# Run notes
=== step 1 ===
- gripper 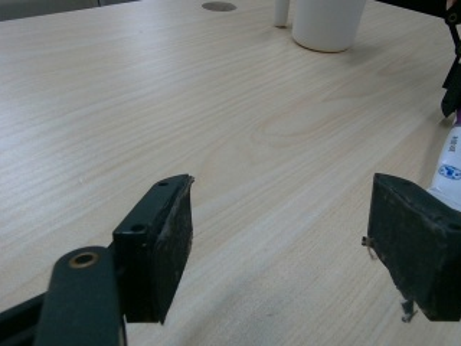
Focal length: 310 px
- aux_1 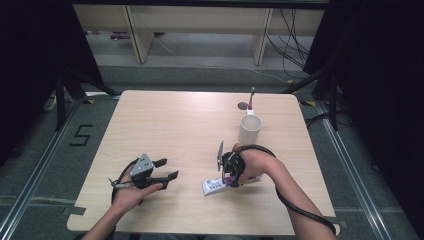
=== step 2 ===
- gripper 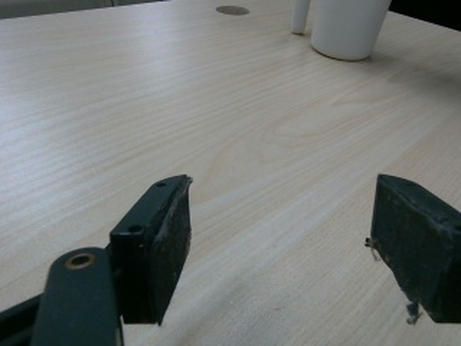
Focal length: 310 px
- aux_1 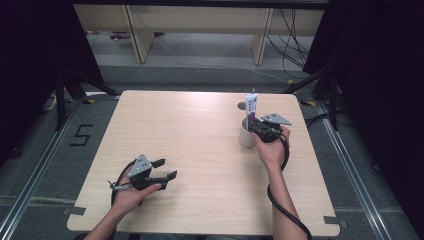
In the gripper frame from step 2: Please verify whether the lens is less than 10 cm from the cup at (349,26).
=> No.
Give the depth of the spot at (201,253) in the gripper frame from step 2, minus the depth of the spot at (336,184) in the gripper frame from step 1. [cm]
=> -3.7 cm.
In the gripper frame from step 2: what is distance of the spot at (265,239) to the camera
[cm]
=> 15.0 cm.
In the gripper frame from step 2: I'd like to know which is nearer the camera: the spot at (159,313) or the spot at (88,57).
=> The spot at (159,313).
